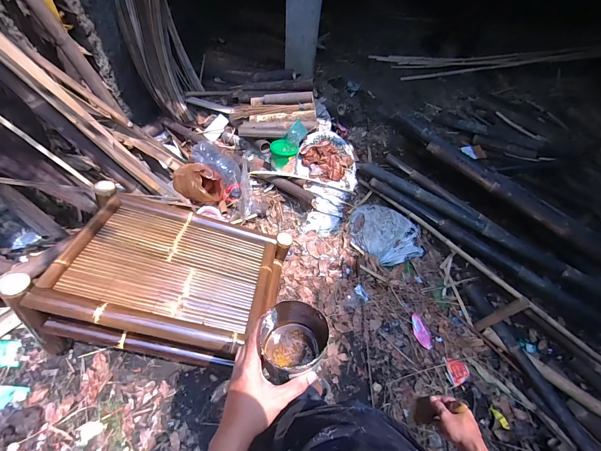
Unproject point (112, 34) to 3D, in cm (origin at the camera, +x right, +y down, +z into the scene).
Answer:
(-119.4, -121.1, 188.0)

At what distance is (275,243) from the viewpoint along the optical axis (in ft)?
4.335

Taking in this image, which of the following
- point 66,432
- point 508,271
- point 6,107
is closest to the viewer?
point 66,432

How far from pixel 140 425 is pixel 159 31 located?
2.431 meters

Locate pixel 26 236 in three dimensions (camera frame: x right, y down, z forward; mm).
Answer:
(-1459, 58, 1573)

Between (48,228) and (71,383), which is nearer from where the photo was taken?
(71,383)

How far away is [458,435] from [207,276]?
2.936ft

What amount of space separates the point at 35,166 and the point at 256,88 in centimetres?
148.8

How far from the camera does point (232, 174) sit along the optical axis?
181.7 centimetres

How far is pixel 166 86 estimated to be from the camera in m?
2.225

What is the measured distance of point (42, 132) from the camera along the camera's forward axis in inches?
60.01

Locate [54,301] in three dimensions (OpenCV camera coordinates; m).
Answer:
(-0.764, 0.236, 0.919)

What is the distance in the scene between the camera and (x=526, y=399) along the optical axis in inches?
63.23

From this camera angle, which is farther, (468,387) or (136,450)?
(468,387)

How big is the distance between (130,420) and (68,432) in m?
0.205

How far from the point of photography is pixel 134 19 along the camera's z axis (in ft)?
6.237

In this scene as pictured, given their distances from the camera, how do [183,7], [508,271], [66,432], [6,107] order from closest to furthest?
[66,432] → [6,107] → [508,271] → [183,7]

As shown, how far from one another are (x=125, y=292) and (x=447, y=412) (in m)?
0.995

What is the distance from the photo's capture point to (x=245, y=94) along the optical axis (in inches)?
85.23

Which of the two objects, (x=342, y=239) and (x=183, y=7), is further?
(x=183, y=7)

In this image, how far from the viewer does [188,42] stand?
233.2 cm

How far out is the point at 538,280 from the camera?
1.913 meters

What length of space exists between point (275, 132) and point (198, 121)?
806 millimetres
